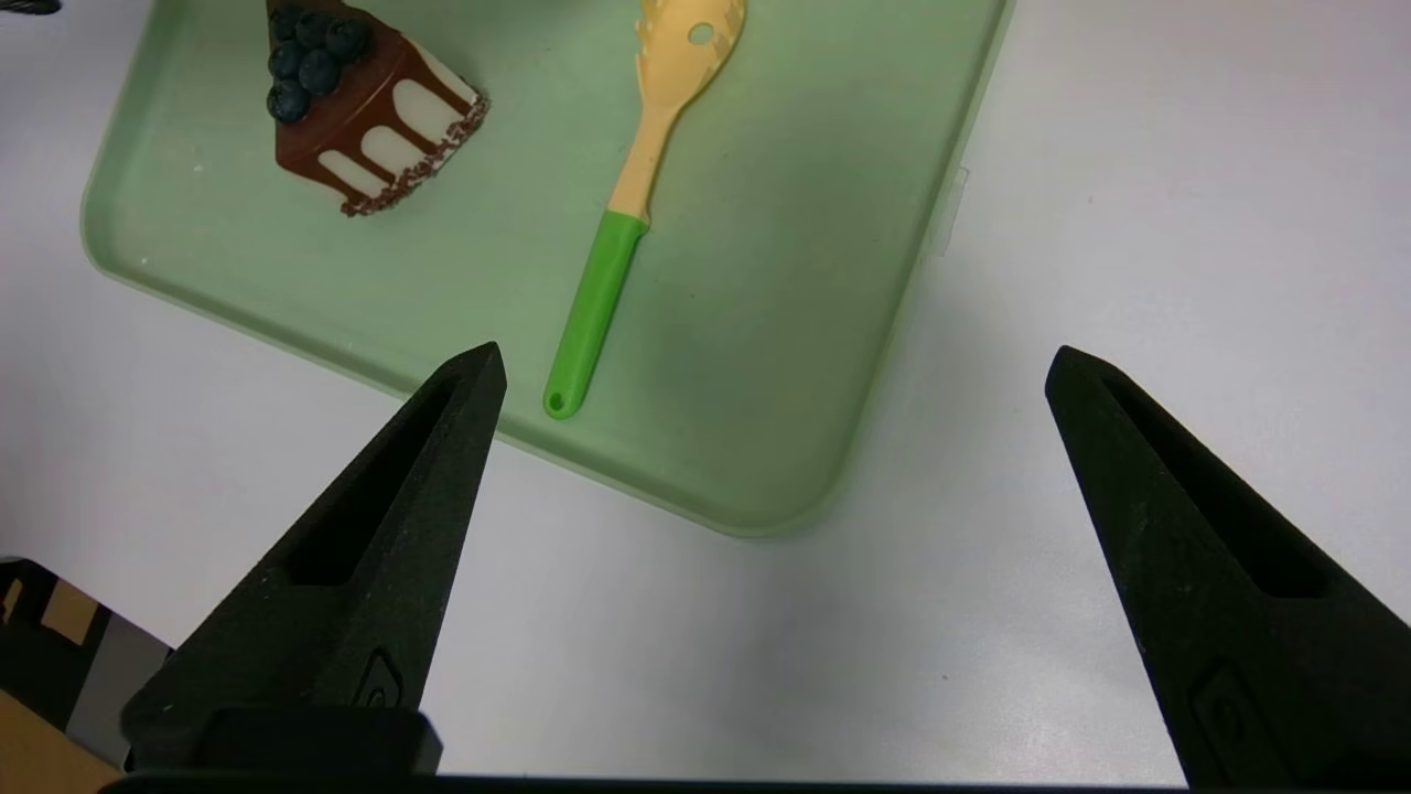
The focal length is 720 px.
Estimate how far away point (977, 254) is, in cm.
23.4
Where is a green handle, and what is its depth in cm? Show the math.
Position in the image: (620, 229)
Endpoints: (552, 417), (627, 216)
Apparent size = √((627 - 552)² + (417 - 216)²) = 215 px
True size ≈ 7.7 cm
Depth = focal length × true size / apparent size = 720 × 7.7 / 215 = 25.8 cm
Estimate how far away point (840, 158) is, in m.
0.249
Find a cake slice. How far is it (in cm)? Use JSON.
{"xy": [375, 111], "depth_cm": 25.8}
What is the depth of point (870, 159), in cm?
24.6
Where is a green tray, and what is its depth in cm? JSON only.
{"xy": [810, 163], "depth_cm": 25.2}
